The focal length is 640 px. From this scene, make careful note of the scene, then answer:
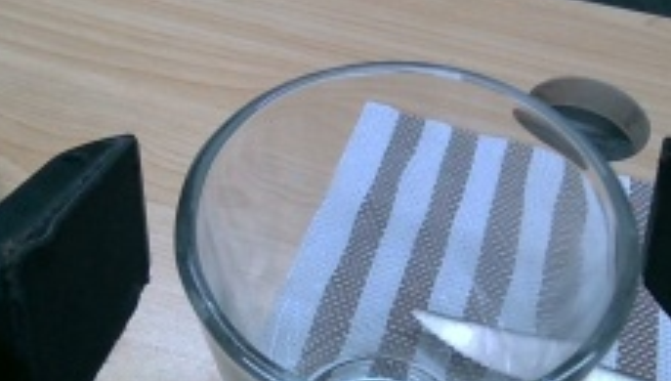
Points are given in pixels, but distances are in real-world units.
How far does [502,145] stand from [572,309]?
0.029 meters

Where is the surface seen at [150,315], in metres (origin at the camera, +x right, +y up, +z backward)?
(-0.058, -0.039, -0.202)

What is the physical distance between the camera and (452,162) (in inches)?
4.63

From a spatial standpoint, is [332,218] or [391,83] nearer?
[391,83]

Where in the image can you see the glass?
(405, 282)

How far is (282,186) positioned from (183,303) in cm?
10.5

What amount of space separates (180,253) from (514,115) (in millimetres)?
57

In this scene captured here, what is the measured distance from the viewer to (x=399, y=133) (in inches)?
4.53

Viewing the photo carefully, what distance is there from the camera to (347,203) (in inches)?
5.10

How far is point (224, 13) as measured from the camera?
0.305m

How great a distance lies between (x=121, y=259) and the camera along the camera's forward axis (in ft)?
0.294

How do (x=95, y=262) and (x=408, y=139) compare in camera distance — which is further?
(x=408, y=139)

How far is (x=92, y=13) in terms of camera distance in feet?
1.002

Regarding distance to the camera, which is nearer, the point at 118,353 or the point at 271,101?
the point at 271,101

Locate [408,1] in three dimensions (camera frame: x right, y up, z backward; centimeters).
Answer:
(3.6, 9.4, -31.1)

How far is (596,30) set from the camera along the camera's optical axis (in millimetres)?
296

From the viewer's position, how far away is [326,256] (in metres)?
0.143

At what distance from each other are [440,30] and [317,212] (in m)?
0.193
